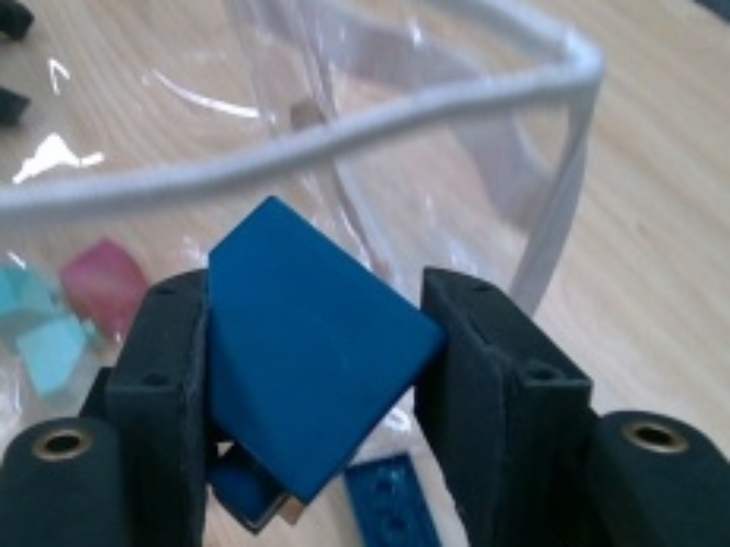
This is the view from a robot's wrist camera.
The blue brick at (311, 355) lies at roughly 8.7 cm from the camera.
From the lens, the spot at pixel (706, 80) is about 47.8 cm away.
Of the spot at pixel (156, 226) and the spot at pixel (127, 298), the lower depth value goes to the spot at pixel (127, 298).
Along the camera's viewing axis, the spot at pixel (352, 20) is 23.5 cm out.
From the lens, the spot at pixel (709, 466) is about 6.8 cm away.
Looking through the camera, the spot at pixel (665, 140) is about 44.6 cm away.
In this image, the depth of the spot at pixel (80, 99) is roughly 42.1 cm.
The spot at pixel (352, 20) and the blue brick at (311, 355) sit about 17.6 cm from each other.
